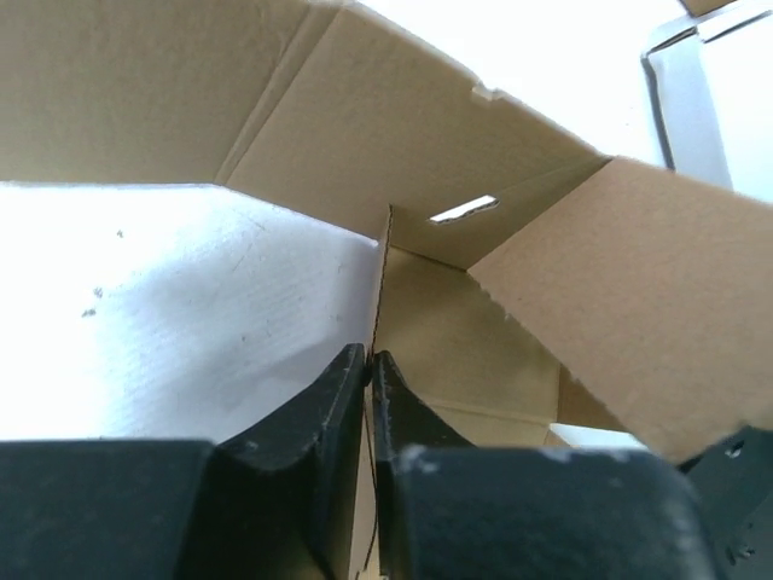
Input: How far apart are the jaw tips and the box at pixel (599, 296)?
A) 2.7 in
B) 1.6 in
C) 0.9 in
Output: A
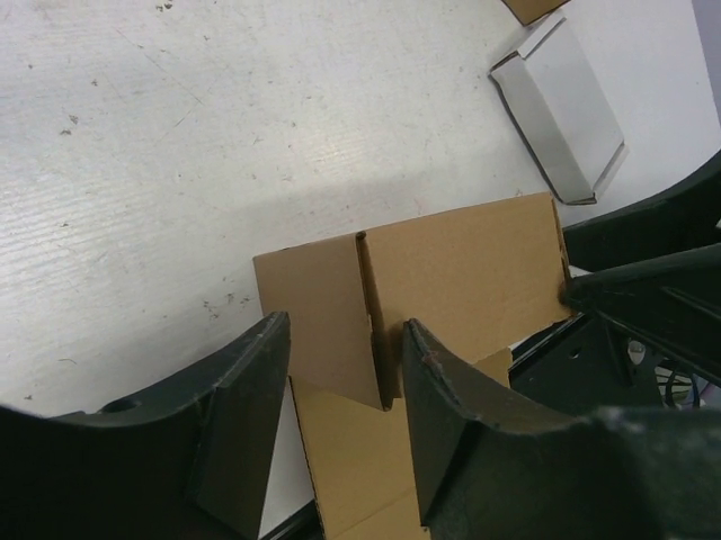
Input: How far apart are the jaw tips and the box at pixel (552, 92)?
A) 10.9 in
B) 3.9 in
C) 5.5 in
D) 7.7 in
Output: A
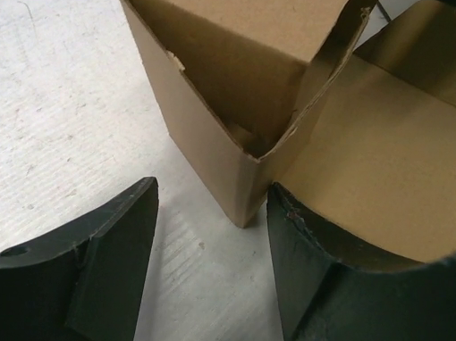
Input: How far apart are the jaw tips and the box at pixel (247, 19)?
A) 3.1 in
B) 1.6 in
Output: A
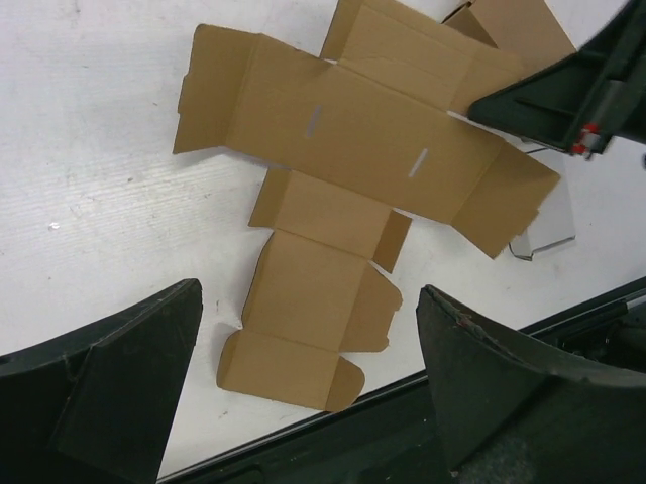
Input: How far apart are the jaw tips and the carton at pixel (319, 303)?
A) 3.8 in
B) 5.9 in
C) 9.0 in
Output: C
